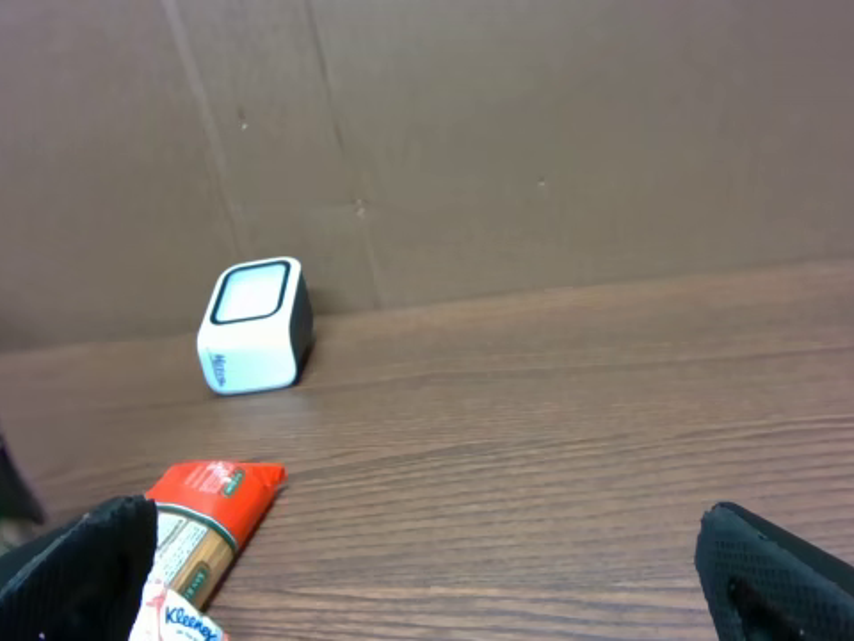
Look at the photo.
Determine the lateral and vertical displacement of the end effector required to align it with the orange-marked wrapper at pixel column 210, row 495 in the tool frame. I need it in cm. 13.5 left, 17.7 down
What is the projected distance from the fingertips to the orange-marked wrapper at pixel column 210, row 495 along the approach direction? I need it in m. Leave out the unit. 0.206
